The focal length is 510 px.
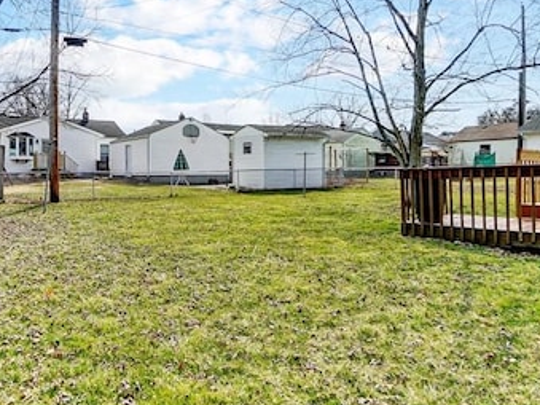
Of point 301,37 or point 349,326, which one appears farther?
point 301,37

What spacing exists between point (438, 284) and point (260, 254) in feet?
8.25

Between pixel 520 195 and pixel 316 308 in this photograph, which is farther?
pixel 520 195

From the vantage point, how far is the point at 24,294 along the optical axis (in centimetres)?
501

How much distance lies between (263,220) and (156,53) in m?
12.9

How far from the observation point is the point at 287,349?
3814 mm

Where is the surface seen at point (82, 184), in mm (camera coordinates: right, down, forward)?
(-9221, -909, 24008)

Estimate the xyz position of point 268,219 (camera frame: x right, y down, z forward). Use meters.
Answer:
(-0.07, 0.35, 11.23)

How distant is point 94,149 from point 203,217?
23.3 metres

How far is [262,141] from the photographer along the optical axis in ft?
71.9

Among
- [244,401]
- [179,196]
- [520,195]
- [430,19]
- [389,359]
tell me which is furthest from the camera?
[179,196]

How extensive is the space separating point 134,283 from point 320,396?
3.05 metres

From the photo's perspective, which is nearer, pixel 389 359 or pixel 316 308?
pixel 389 359

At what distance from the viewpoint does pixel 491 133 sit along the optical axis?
43468 mm

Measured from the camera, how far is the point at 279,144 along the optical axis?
22.2 metres

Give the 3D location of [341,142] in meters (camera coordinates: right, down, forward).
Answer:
(4.68, -4.04, 34.05)

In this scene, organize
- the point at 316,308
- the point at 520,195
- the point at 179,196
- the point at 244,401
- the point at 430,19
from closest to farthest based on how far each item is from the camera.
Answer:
1. the point at 244,401
2. the point at 316,308
3. the point at 520,195
4. the point at 430,19
5. the point at 179,196

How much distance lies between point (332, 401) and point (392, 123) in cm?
855

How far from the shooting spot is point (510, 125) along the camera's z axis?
43.1 meters

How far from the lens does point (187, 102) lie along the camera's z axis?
36149mm

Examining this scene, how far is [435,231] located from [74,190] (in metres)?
14.9

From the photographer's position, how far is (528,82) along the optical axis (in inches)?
432

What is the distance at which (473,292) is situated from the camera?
5378 millimetres
